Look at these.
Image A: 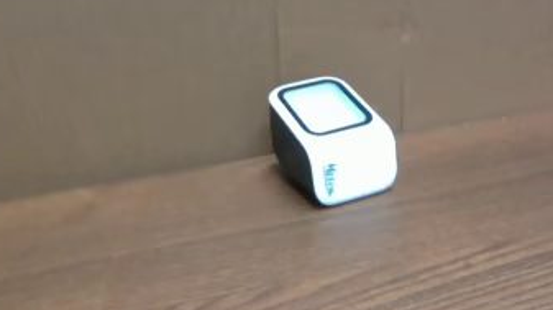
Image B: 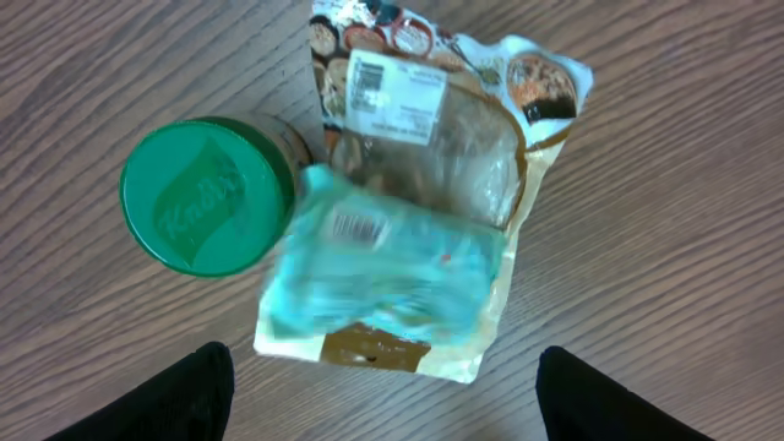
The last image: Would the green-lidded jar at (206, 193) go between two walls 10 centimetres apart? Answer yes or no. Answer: Yes.
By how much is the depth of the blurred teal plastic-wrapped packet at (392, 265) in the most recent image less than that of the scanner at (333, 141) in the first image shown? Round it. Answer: 30 centimetres.
